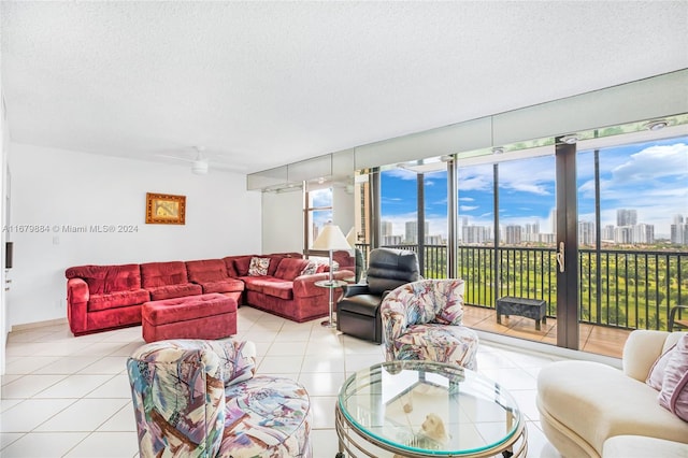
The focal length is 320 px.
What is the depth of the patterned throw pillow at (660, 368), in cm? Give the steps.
Opposite edges: (674, 344), (657, 391)
True span ≈ 26.1 cm
Span in pixels = √((674 - 657)² + (391 - 344)²) = 50 px
Depth = focal length · true span / span in pixels = 320 · 26.1 / 50 = 167.0 cm
